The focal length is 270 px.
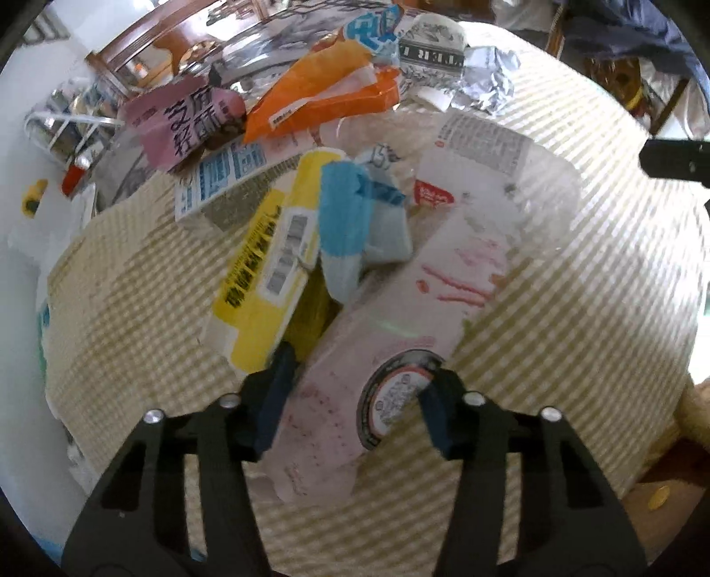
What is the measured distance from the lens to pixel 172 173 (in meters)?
0.160

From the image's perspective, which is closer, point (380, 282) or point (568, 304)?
point (380, 282)

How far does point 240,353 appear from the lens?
0.354 feet

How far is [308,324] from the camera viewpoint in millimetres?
112

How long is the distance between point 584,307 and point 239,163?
24.5 cm

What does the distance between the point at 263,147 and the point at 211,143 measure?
0.148 feet

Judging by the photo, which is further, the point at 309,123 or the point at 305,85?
the point at 309,123

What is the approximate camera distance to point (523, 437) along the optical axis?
0.060m

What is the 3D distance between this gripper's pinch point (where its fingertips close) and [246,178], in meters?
0.122

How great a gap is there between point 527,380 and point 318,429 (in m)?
0.116

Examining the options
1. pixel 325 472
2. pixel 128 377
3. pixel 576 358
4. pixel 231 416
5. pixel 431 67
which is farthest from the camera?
pixel 128 377

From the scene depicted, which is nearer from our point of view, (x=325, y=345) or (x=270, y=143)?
(x=325, y=345)

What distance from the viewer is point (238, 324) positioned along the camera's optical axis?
4.38 inches

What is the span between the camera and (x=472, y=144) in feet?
0.371

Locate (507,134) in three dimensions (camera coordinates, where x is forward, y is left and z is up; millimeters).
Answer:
(110, -80, 75)

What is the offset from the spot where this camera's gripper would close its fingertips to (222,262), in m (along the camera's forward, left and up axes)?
(0.049, 0.093, 0.047)

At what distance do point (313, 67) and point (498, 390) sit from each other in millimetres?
210

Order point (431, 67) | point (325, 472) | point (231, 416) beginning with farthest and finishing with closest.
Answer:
point (431, 67), point (325, 472), point (231, 416)

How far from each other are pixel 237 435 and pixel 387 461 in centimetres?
9.5

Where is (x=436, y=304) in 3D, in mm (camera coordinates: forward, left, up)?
(94, -30, -9)

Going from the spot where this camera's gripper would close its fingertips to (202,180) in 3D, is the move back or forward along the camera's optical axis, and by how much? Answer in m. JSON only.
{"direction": "forward", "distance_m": 0.031}

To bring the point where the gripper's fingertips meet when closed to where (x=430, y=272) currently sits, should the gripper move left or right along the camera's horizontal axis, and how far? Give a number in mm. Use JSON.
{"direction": "right", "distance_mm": 28}

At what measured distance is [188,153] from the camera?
0.480 feet

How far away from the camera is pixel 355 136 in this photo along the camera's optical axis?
0.148 m

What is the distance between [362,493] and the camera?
11.9cm

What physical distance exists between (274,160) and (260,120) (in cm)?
3.2

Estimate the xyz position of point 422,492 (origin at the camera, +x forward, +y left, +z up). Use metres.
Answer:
(0.114, -0.039, -0.119)
